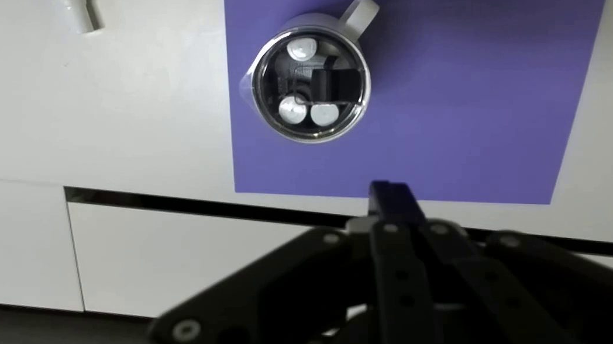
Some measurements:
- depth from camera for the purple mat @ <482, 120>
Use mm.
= 409
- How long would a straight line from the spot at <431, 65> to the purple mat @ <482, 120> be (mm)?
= 75
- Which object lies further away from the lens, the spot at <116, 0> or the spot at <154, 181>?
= spot at <154, 181>
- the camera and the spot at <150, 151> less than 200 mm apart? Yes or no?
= No.
